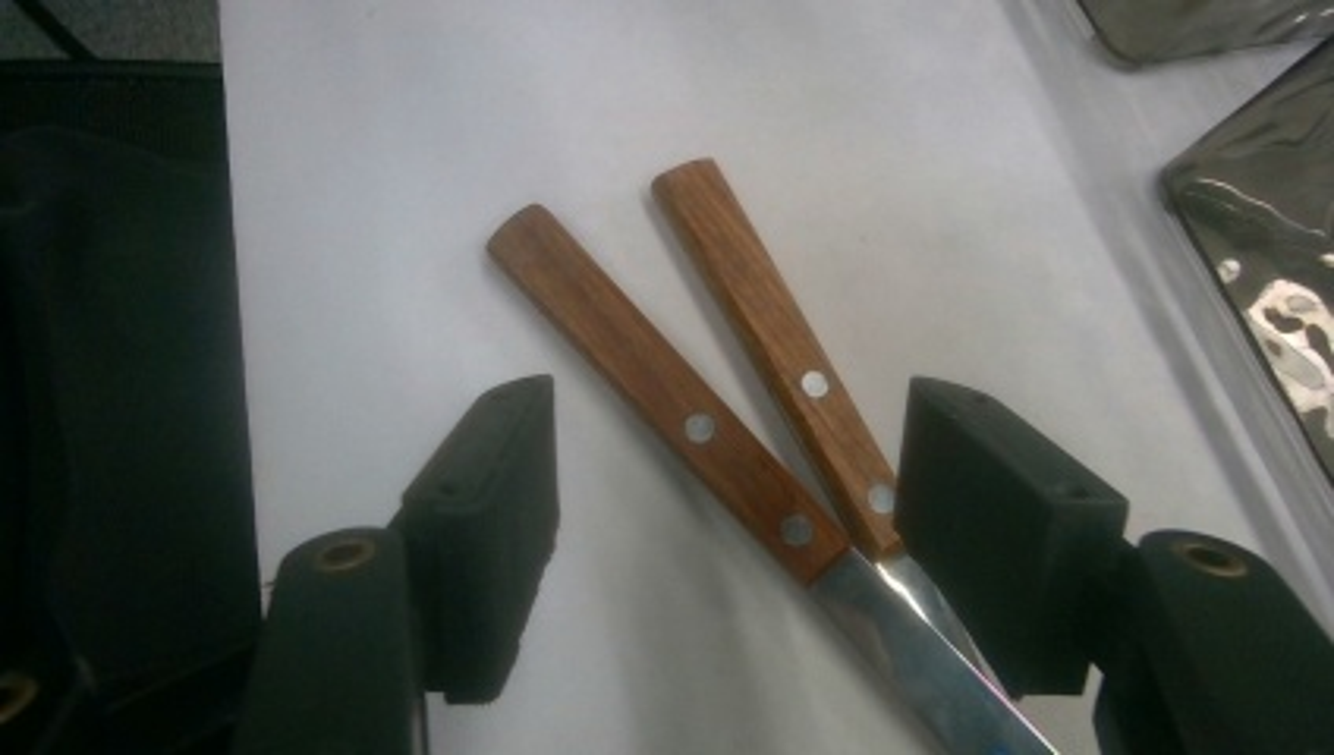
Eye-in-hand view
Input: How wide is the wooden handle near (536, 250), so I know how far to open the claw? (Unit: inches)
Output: 0.5 inches
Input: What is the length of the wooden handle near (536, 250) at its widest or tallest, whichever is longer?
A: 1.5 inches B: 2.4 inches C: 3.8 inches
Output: C
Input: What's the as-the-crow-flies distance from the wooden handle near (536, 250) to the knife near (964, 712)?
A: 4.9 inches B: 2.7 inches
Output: A
